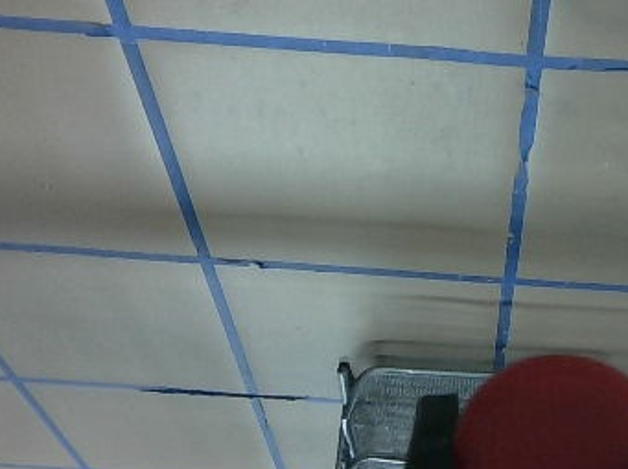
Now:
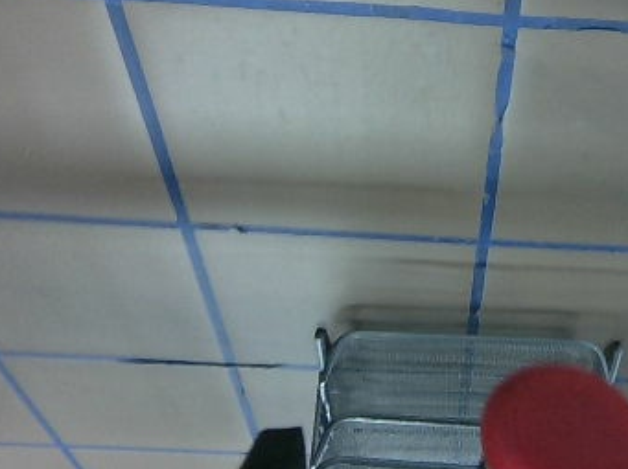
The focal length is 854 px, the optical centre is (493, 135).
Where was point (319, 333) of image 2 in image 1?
[342, 367]
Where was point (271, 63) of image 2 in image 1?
[289, 102]
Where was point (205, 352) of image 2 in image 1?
[227, 383]
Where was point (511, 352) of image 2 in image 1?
hidden
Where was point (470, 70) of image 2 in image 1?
[492, 111]
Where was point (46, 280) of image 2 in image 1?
[69, 311]
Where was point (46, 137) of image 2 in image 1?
[66, 172]
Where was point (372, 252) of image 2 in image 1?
[395, 290]
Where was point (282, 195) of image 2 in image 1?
[302, 232]
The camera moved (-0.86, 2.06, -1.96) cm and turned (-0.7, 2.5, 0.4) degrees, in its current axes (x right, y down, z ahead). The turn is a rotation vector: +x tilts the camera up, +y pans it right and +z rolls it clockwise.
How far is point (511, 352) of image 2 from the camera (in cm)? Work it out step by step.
In image 1: hidden, so can't triangulate
Depth: about 79.0 cm
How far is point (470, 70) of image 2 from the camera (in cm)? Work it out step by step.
In image 1: (492, 111)
Lens distortion: small
With the camera's turn undone = (492, 111) rotated by (0.7, -2.5, -0.4) degrees = (454, 101)
Disparity in y = 101 - 70 = 31 px
Pixels from centre = 101 - 135 = -34 px
Depth = (focal length * move down - pixels from centre * move ahead) / disparity = (854 * 2.06 - (-34) * (-1.96)) / 31 = (1759.24 - 66.64) / 31 = 1692.6 / 31 = 54.6 cm
